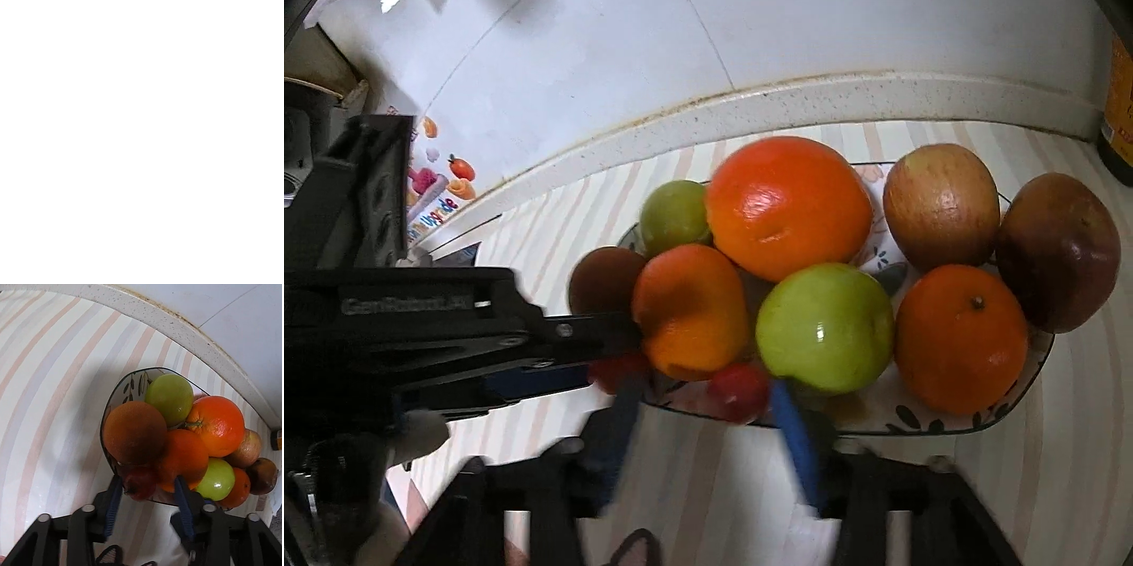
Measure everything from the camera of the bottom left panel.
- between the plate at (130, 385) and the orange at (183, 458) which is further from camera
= plate
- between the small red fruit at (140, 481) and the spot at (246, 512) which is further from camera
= spot at (246, 512)
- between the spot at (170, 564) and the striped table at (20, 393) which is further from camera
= spot at (170, 564)
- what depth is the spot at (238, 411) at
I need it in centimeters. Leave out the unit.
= 15.0
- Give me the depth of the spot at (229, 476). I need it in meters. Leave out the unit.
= 0.146
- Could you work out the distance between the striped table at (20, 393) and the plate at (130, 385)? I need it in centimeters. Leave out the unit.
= 12.6
